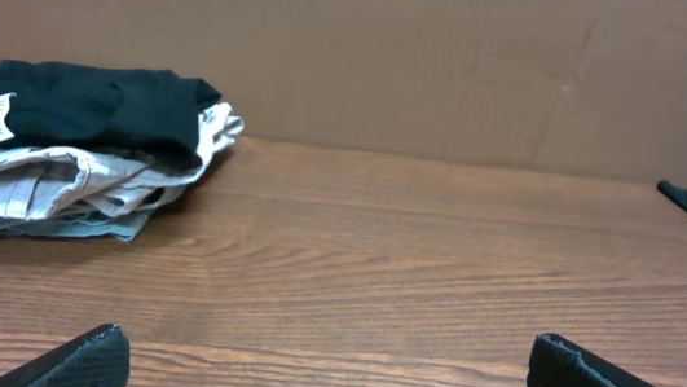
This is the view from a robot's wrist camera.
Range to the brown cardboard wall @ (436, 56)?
roughly 57 centimeters

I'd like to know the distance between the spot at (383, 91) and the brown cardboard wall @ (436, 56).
roughly 8 centimeters

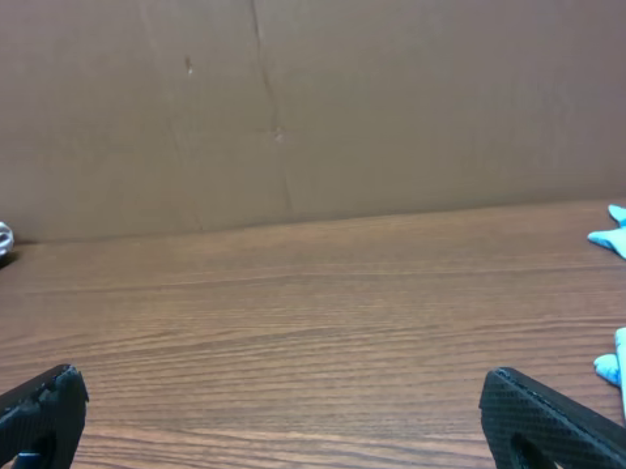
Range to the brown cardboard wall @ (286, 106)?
roughly 58 centimeters

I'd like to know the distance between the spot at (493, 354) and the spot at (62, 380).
roughly 34 centimeters

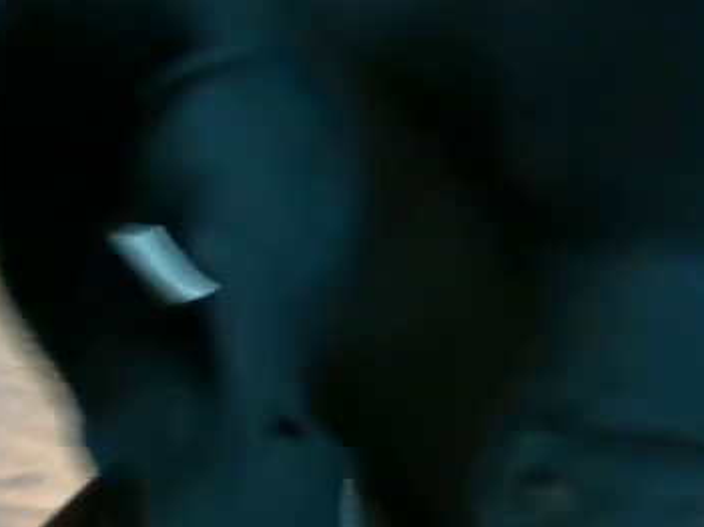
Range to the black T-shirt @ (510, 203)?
roughly 20 centimeters

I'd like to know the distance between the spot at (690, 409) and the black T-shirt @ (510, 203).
roughly 8 centimeters

